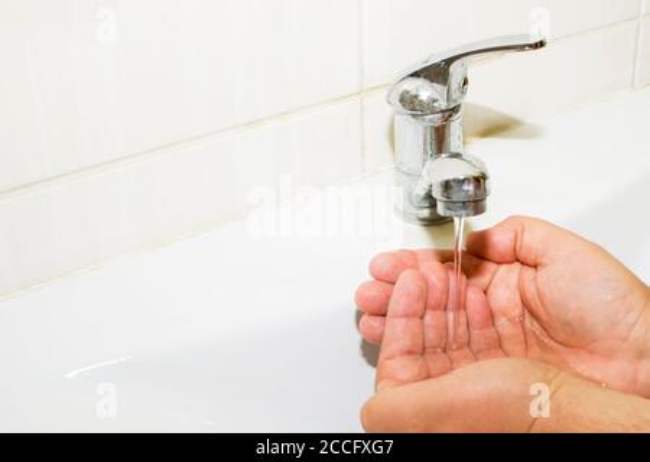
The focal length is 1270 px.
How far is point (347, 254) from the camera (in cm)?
92.4
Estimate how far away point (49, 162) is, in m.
0.855
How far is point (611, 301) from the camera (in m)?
0.872
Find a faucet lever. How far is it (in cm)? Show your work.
Position in the image: (449, 75)
Edges: (392, 104), (542, 38)
Size in the image = √((542 - 392)² + (104 - 38)²) = 164 px
Physical size ≈ 11.5 cm
Depth = focal length · physical size / size in the image = 1270 · 11.5 / 164 = 89.1 cm
